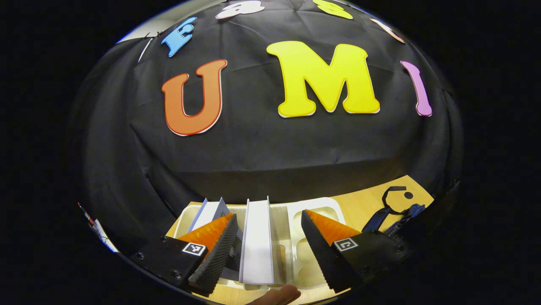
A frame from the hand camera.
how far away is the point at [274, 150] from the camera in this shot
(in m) The range from the camera to the point at [274, 150] is 0.406 metres.
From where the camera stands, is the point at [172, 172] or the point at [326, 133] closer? Of the point at [326, 133] and the point at [172, 172], the one nearer the lens is the point at [326, 133].
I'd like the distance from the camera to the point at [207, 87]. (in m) The point at [207, 87] lies at roughly 0.349 metres from the camera.
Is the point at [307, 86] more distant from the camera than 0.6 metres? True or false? False
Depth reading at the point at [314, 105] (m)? The point at [314, 105] lies at roughly 0.352 metres from the camera.
